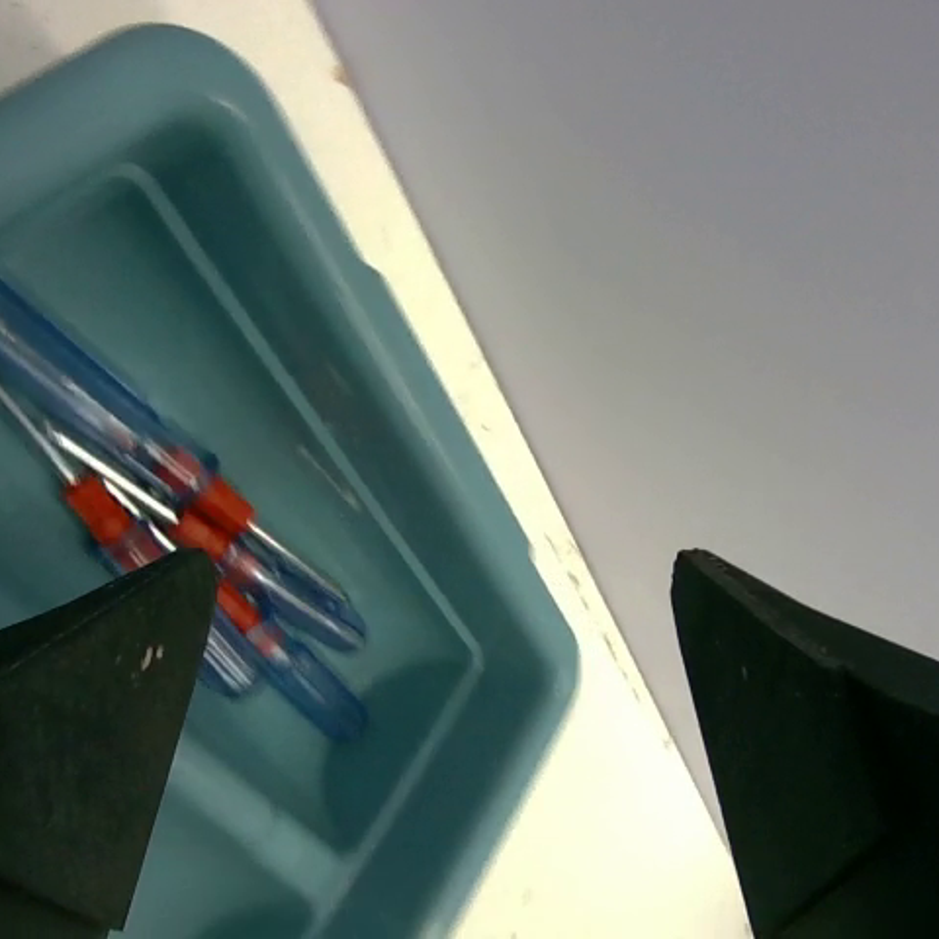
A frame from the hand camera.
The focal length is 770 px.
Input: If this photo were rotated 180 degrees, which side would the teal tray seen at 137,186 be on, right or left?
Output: right
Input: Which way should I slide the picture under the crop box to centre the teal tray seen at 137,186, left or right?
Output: right
